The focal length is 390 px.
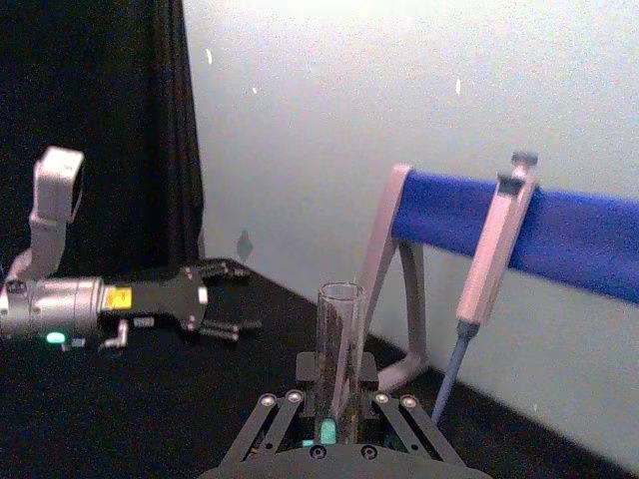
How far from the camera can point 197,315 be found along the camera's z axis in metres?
0.382

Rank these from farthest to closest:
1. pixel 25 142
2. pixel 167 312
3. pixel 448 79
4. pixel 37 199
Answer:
pixel 25 142 > pixel 448 79 > pixel 167 312 > pixel 37 199

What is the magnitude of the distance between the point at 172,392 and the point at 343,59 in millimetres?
511

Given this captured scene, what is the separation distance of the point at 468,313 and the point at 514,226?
76mm

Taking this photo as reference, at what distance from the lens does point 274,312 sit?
26.38 inches

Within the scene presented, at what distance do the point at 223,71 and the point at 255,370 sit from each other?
2.099ft

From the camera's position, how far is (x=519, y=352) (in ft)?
1.465

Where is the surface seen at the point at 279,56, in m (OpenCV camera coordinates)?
(-0.068, -0.328, 0.699)

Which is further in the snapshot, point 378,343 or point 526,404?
point 378,343

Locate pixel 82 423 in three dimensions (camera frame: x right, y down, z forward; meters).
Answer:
(-0.243, 0.191, 0.403)

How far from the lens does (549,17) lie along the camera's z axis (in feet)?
1.233

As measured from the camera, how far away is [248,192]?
2.766ft

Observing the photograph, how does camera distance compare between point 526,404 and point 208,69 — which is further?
point 208,69

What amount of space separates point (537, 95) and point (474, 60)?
84 mm

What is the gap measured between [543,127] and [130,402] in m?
0.531

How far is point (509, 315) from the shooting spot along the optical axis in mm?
449

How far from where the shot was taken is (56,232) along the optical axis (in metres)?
0.301

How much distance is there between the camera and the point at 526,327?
43.6cm

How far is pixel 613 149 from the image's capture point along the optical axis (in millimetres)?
354

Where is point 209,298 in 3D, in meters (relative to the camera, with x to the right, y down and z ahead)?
(-0.198, 0.108, 0.720)

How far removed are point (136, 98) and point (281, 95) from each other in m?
0.410

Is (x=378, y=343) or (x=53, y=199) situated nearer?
(x=53, y=199)

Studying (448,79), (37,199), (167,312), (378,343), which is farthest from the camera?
(378,343)
